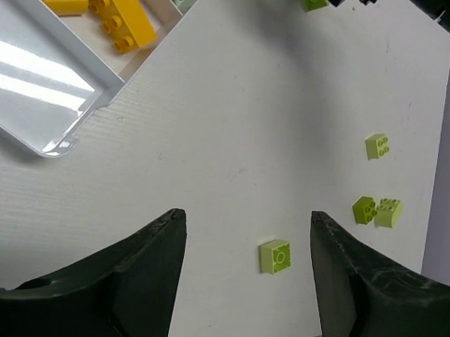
Compared with the orange lego @ (x=114, y=3), the green brick @ (x=276, y=255) sits to the right in the photo.
toward the green brick @ (x=276, y=255), the camera-relative depth direction for the orange lego @ (x=114, y=3): farther
In image terms, the vertical direction the green brick @ (x=276, y=255) must move to reach the orange lego @ (x=114, y=3) is up.
